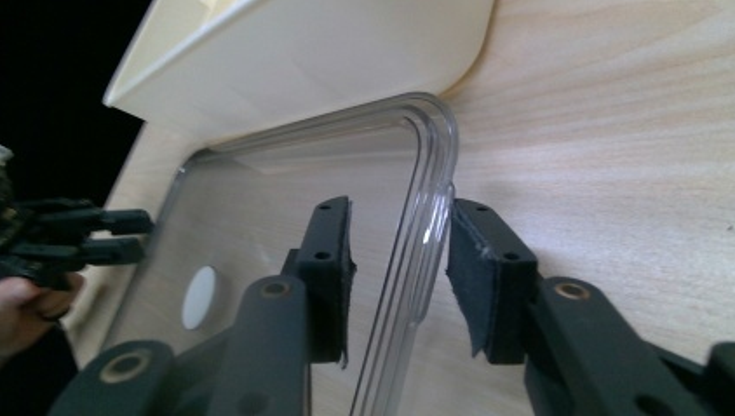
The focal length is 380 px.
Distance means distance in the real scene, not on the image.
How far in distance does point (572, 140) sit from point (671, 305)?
0.169 ft

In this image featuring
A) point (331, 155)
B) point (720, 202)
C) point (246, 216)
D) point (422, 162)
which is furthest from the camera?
point (246, 216)

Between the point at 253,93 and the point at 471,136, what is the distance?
11.4 centimetres

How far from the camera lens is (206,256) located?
252 millimetres

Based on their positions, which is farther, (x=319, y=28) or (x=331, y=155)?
(x=331, y=155)

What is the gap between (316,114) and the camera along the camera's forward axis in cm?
19.8

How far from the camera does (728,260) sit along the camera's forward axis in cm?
8.1

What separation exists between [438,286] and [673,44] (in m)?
0.094

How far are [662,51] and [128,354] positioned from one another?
0.474 ft

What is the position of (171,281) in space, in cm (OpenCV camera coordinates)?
(-14.3, 5.3, 27.4)

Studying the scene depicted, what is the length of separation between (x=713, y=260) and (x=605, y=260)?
0.067 ft

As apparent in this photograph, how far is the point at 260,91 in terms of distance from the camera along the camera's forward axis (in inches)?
7.34

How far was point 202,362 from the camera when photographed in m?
0.058

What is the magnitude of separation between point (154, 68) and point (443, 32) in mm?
151

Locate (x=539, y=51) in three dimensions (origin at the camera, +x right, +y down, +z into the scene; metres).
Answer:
(0.060, -0.055, 0.133)

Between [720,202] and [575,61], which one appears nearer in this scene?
[720,202]

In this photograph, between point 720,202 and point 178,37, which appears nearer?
point 720,202

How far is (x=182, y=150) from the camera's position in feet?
1.223

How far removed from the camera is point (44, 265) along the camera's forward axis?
27.7 centimetres

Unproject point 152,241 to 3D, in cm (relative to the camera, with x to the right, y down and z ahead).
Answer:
(-18.9, 2.9, 32.9)

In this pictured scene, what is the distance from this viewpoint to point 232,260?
22.6 centimetres

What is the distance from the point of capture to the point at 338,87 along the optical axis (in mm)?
164

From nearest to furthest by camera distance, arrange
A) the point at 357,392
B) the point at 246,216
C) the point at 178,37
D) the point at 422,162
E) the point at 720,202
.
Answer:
the point at 720,202 → the point at 357,392 → the point at 422,162 → the point at 246,216 → the point at 178,37
